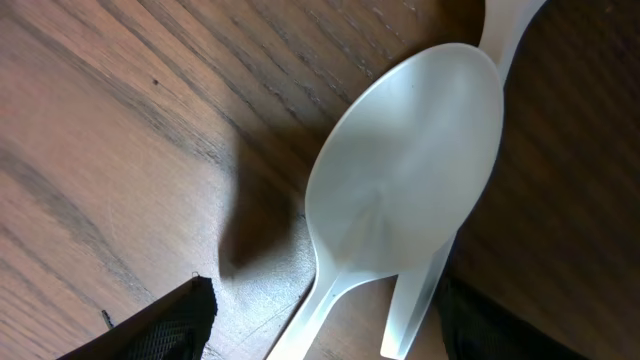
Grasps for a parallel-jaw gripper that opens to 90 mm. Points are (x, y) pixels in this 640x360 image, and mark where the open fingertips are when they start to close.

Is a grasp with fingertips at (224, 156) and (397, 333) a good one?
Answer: No

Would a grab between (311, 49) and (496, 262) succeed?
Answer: Yes

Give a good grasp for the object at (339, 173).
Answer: [[281, 132], [485, 239]]

